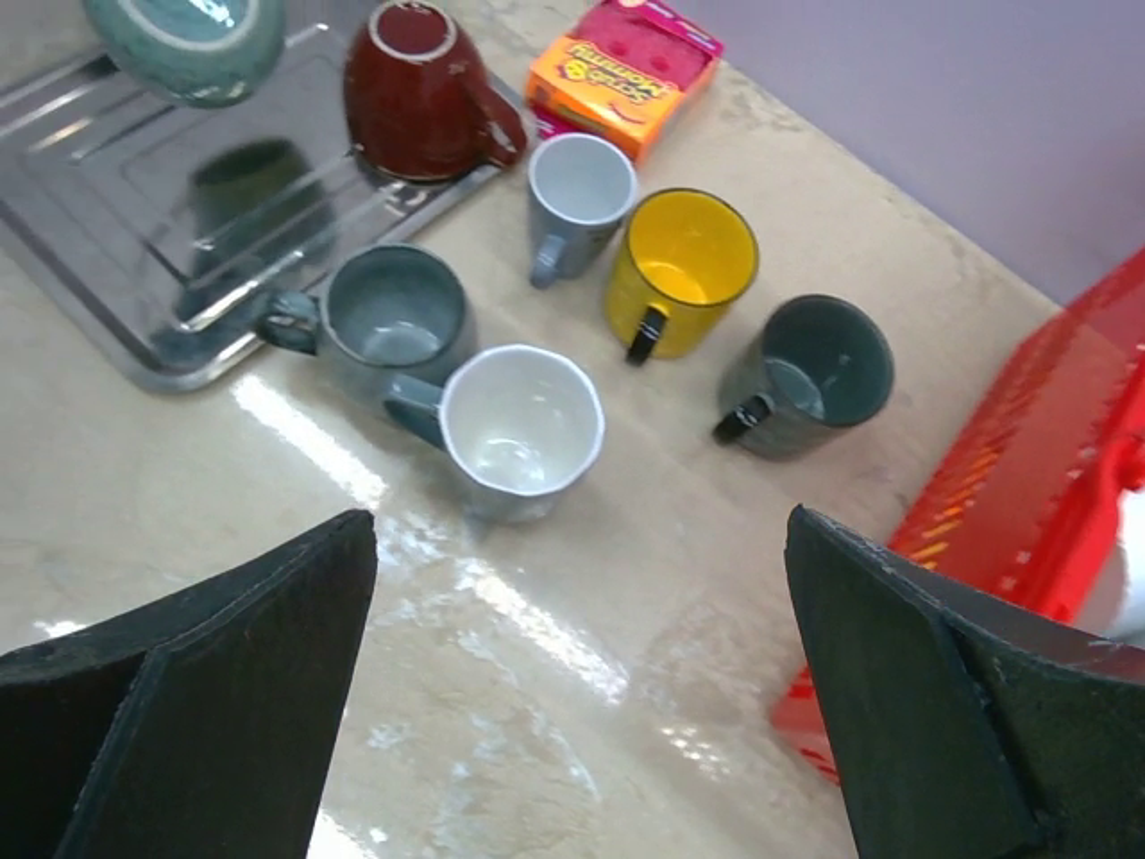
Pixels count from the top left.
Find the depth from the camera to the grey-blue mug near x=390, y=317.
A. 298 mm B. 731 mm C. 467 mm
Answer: C
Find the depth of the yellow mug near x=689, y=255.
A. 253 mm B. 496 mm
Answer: B
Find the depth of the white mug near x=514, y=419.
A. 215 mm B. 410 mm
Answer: B
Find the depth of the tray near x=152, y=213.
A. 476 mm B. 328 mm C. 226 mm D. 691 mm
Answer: A
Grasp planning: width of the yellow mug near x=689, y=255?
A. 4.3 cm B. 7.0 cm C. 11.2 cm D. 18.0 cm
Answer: C
